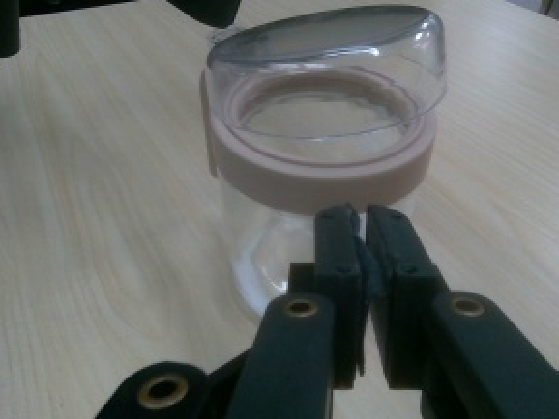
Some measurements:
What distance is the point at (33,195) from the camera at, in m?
I'd estimate 0.257 m.
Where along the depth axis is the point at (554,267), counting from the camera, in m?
Roughly 0.210 m from the viewpoint.
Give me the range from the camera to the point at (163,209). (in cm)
Close to 24.8 cm.
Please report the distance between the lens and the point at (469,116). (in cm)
I'd say 31.8 cm.
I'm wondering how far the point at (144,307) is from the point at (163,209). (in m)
Roughly 0.066 m.
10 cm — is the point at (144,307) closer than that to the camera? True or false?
false
